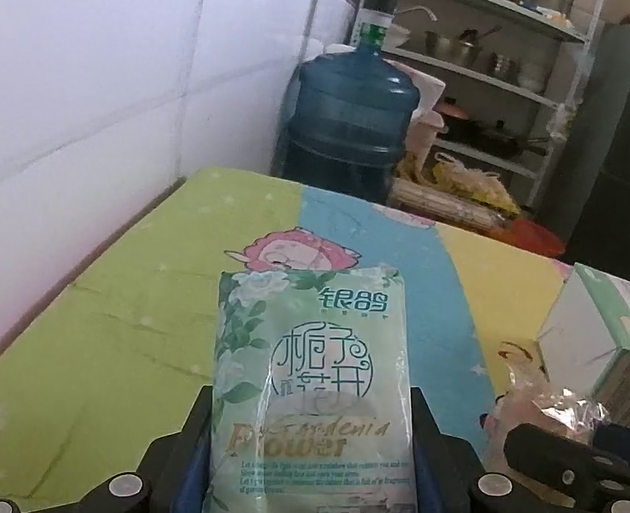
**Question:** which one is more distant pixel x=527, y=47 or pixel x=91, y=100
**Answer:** Pixel x=527, y=47 is more distant.

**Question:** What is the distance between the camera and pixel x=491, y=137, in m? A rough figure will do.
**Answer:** Pixel x=491, y=137 sits about 1.9 metres away.

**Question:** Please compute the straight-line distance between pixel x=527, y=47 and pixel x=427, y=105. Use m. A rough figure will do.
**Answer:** Estimated: 1.1 metres.

